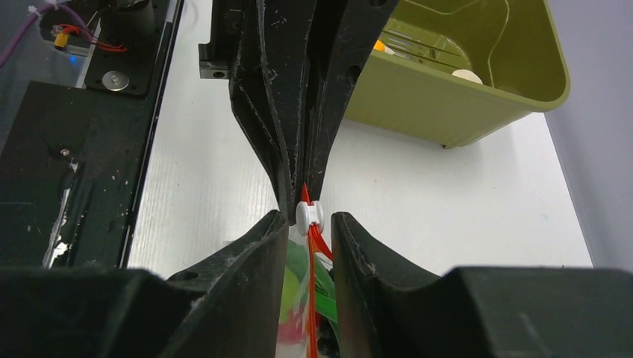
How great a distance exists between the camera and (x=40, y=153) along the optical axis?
353 millimetres

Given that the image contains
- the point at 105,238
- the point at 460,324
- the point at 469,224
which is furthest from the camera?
the point at 469,224

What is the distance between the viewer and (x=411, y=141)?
20.33 inches

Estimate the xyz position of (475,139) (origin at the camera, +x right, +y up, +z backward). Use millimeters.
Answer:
(246, 58, -489)

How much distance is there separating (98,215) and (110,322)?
38.3cm

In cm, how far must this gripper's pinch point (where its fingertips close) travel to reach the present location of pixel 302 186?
1.6

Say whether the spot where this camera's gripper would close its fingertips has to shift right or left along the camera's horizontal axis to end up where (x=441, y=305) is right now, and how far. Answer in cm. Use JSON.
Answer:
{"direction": "right", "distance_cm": 1.6}

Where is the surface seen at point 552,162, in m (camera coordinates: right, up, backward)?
(0.449, 0.027, -0.599)

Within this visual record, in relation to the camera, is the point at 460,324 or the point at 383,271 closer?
the point at 460,324

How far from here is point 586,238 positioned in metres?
0.554

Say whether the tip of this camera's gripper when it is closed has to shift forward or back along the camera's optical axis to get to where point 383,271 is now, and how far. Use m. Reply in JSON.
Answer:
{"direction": "back", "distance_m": 0.070}

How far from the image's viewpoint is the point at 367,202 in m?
0.451

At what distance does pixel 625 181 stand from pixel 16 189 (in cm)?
86.3

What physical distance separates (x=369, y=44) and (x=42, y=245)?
0.373m

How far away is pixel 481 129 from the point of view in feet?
1.464

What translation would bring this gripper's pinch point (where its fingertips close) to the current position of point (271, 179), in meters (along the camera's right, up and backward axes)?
(-0.020, 0.017, -0.024)

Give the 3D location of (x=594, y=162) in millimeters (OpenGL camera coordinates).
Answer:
(515, 27, -584)

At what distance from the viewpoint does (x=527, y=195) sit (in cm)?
54.8

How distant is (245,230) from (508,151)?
48.4cm

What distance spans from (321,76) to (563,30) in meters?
0.776

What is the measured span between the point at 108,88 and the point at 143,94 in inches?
1.59

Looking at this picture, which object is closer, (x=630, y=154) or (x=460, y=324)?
(x=460, y=324)

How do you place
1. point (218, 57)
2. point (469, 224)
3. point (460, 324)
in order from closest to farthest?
1. point (460, 324)
2. point (218, 57)
3. point (469, 224)

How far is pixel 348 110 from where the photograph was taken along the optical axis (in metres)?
0.455

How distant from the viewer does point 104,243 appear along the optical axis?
0.339 metres

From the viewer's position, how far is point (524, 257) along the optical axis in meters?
0.496
